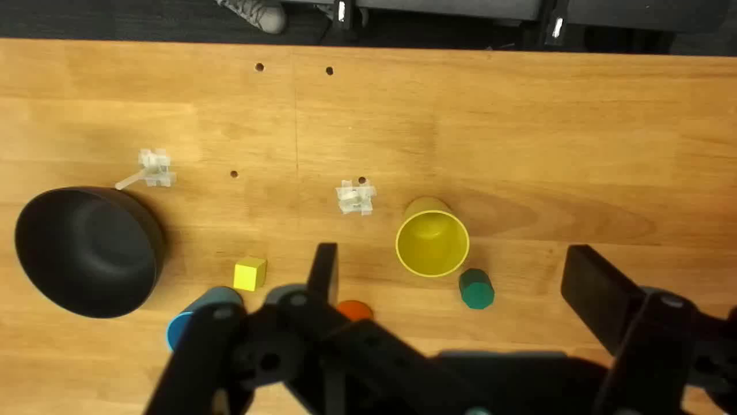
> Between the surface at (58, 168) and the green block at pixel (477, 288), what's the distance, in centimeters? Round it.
55 centimeters.
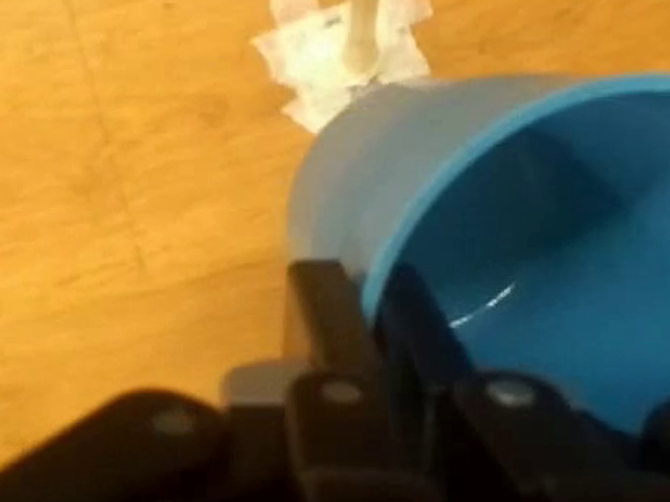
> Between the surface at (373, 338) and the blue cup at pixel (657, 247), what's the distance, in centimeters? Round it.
8 centimeters.
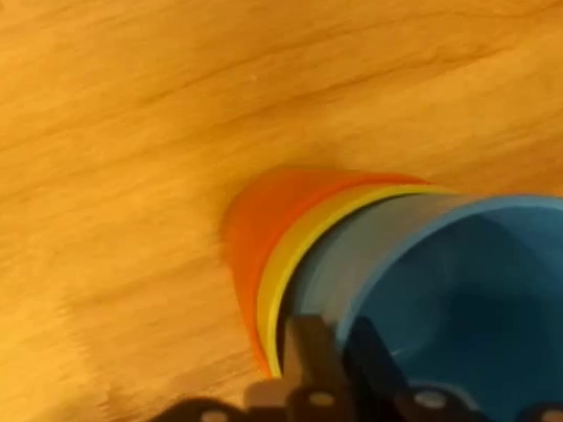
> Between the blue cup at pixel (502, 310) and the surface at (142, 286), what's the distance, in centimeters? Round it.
15 centimeters.
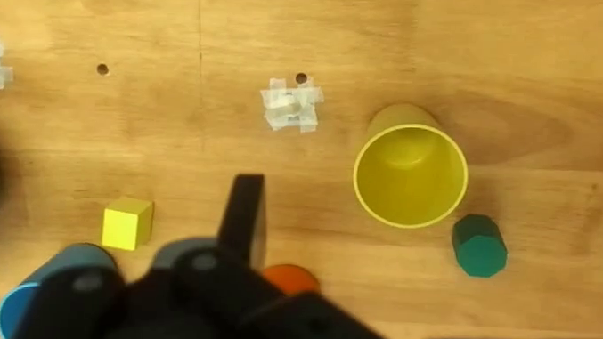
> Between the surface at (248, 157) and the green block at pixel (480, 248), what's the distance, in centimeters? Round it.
20 centimeters.
